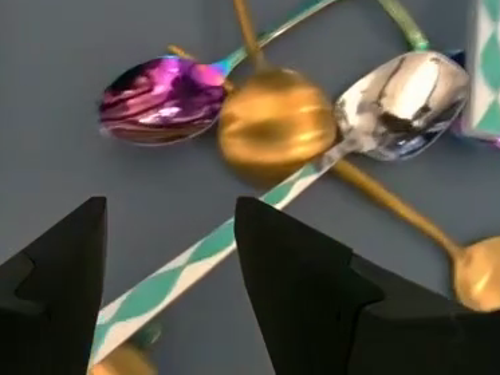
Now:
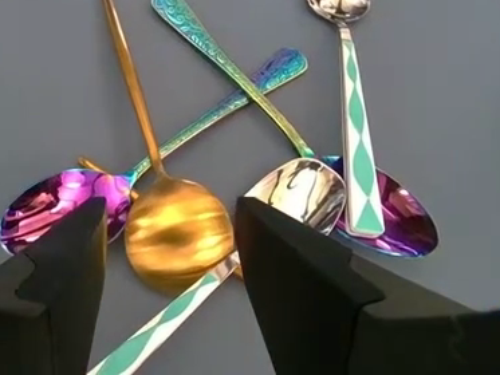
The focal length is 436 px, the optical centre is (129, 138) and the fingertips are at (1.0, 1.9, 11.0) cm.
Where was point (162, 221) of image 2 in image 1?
[259, 113]
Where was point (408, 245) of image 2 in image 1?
out of view
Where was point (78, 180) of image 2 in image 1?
[175, 66]
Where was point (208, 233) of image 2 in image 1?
[308, 127]
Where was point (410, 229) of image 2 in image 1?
out of view
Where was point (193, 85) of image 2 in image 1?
out of view
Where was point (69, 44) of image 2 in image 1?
out of view
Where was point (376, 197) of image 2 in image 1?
out of view
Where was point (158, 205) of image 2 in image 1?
[256, 96]
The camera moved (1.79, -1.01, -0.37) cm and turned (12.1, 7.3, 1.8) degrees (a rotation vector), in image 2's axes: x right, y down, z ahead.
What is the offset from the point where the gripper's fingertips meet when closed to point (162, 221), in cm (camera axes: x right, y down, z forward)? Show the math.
Same point in image 1: (259, 113)
Lens distortion: small
Corrected for the turn = (259, 113) rotated by (-12.1, -7.3, -1.8) degrees = (202, 202)
Shift in x = 202 - 162 = 40 px
Pixels from centre = 202 - 129 = 73 px
Depth = (focal length * move right - pixels from centre * move ahead) / shift = (436 * 1.79 - 73 * (-0.37)) / 40 = (780.44 - (-27.01)) / 40 = 807.45 / 40 = 20.2 cm
Right of the camera = (x - centre x) * depth / focal length = (162 - 129) * 20.2 / 436 = 1.5 cm
Down from the camera = (y - centre y) * depth / focal length = (221 - 138) * 20.2 / 436 = 3.8 cm
From the fingertips = (right, down, depth) - fingertips = (1.5, 3.8, 20.2) - (1.0, 1.9, 11.0) = (0.5, 1.9, 9.2) cm
Between the fingers? no
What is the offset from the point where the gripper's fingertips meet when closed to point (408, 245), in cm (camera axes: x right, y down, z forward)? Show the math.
Same point in image 1: out of view, so can't triangulate
Depth by eye: about 19.5 cm
Right of the camera: about 12.6 cm
Down from the camera: about 4.9 cm
From the fingertips = (right, down, depth) - fingertips = (12.6, 4.9, 19.5) - (1.0, 1.9, 11.0) = (11.6, 3.0, 8.5) cm
Between the fingers? no
